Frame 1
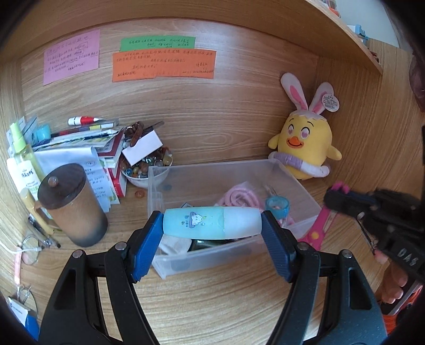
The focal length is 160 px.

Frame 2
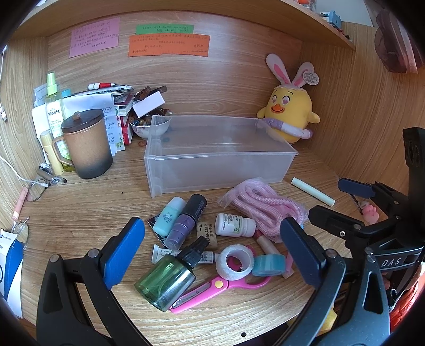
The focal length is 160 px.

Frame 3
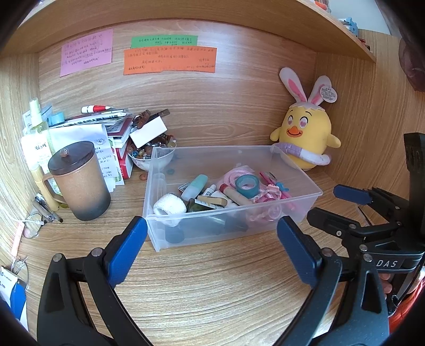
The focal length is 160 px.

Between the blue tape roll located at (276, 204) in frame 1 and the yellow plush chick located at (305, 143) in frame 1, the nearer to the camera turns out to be the blue tape roll.
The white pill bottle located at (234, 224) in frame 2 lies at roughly one hundred ninety-three millimetres from the camera.
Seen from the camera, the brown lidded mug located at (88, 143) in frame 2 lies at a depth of two hundred fourteen millimetres.
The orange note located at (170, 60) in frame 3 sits two hundred eighty-eight millimetres from the camera.
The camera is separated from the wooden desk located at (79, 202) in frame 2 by two hundred eight millimetres.
